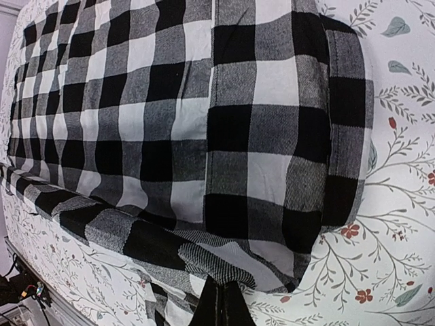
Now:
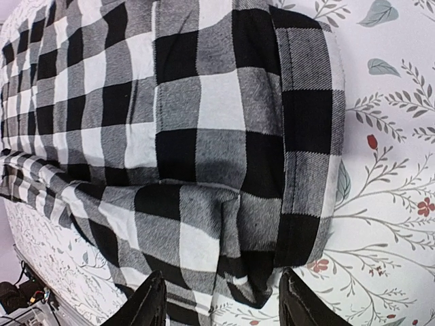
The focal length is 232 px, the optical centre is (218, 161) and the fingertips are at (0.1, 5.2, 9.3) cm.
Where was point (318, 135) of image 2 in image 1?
[355, 113]
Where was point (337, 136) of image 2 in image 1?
[369, 114]
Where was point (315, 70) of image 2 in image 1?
[353, 63]
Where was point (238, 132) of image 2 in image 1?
[292, 107]
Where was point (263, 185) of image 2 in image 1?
[313, 151]
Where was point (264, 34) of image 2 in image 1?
[317, 32]
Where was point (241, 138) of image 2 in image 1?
[294, 113]
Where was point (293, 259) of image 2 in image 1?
[336, 218]
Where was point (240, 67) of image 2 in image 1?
[298, 54]
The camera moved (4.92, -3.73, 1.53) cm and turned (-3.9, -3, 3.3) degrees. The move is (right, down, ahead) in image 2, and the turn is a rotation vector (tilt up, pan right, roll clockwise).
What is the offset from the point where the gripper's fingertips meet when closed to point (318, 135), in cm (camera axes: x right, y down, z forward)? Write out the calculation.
Same point in image 1: (355, 113)
Lens distortion: too large to triangulate
Depth ≈ 12.6 cm
Right of the camera ≈ 5.8 cm
Down from the camera ≈ -1.5 cm
From the fingertips = (right, down, depth) - fingertips = (5.8, -1.5, 12.6) - (0.1, 5.2, 9.3) = (5.7, -6.7, 3.3) cm
Is that point where the fingertips would close? no
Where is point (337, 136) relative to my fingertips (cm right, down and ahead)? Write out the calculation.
Same point in image 1: (369, 114)
Lens distortion: too large to triangulate
Depth ≈ 12.1 cm
Right of the camera ≈ 6.8 cm
Down from the camera ≈ -1.4 cm
From the fingertips = (right, down, depth) - fingertips = (6.8, -1.4, 12.1) - (0.1, 5.2, 9.3) = (6.7, -6.6, 2.8) cm
Is that point where the fingertips would close? no
